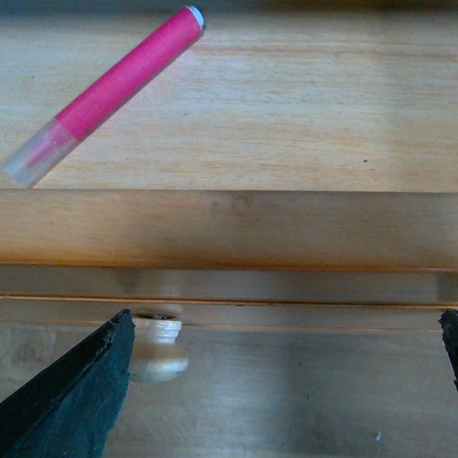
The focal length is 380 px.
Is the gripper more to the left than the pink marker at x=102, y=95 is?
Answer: no
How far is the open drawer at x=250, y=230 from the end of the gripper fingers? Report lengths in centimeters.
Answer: 4
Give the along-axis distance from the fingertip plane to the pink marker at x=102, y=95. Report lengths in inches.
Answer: 5
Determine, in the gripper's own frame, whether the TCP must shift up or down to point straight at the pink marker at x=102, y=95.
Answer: up
